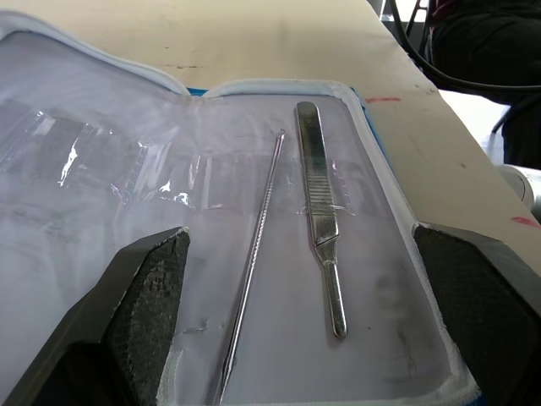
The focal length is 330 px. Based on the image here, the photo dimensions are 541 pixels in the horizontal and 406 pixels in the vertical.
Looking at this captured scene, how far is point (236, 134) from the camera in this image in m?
0.14

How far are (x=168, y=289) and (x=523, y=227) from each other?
12.4 cm

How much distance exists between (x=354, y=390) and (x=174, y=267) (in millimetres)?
52

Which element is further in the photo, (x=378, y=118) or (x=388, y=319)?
(x=378, y=118)

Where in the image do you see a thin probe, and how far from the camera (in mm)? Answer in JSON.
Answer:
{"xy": [253, 263], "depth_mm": 98}

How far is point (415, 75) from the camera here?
21.1 cm

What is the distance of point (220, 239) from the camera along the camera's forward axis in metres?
0.10

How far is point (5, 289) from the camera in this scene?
8.3 centimetres

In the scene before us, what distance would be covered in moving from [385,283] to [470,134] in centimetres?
11.3

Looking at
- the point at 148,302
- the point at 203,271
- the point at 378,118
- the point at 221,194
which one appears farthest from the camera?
the point at 378,118

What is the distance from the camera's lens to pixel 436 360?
7.9 centimetres

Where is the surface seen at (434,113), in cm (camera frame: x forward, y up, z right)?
(17.7, 4.8, 8.8)

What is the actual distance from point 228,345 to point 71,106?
124mm

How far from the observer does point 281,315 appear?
87 mm

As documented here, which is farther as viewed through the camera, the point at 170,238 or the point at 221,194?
the point at 221,194

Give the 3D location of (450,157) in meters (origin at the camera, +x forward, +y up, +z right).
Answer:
(0.149, 0.020, 0.081)

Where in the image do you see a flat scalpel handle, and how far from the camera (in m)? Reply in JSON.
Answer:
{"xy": [320, 228], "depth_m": 0.107}

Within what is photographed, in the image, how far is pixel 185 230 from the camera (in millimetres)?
101

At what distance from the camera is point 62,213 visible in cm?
10.4
